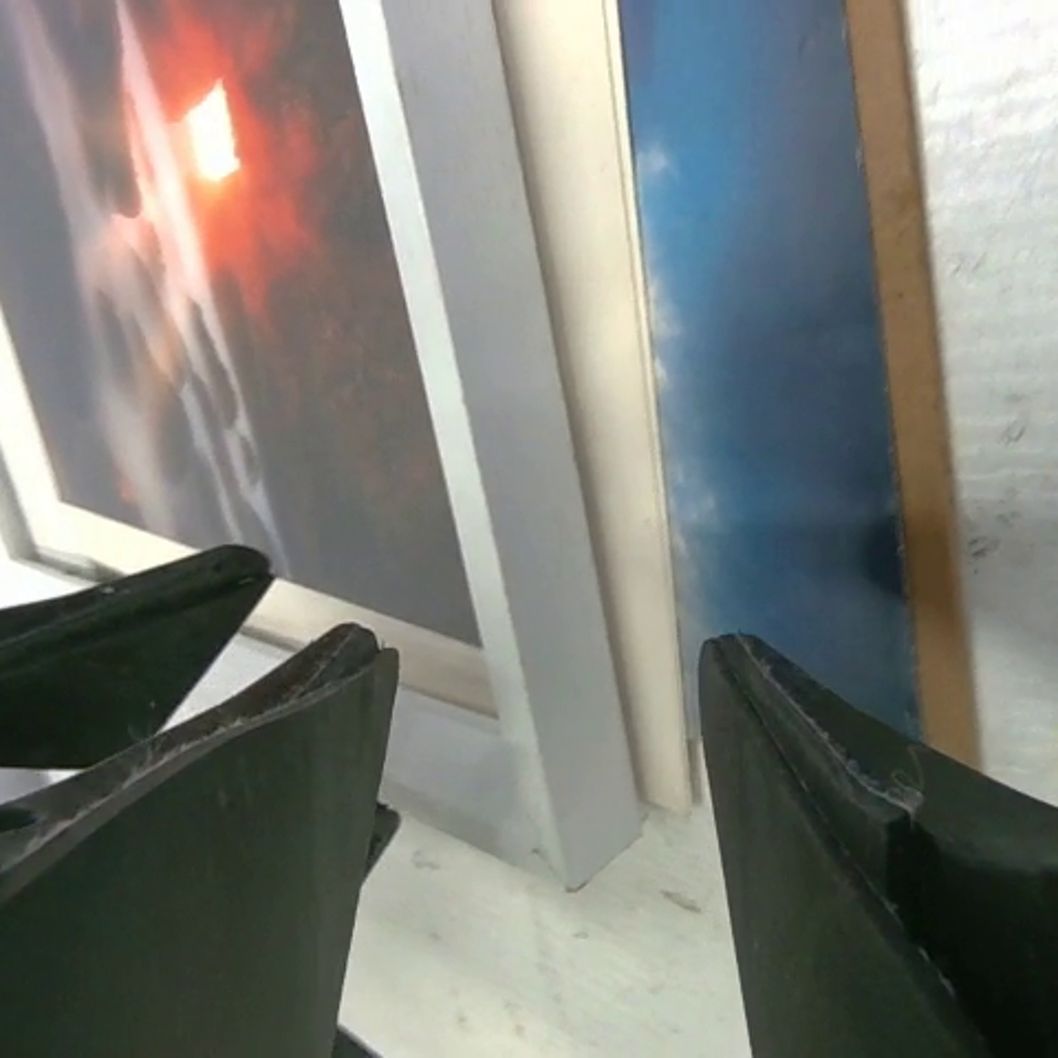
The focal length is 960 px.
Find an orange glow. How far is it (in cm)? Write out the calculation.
Pixel: (208, 120)
Endpoints: (201, 99), (221, 178)
Size in pixels = √((221 - 201)² + (178 - 99)²) = 81 px
Real size ≈ 2.0 cm
Depth = focal length × real size / size in pixels = 960 × 2.0 / 81 = 23.7 cm
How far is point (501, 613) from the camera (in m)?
0.187
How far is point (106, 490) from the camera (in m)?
0.395
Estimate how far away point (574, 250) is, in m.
0.181
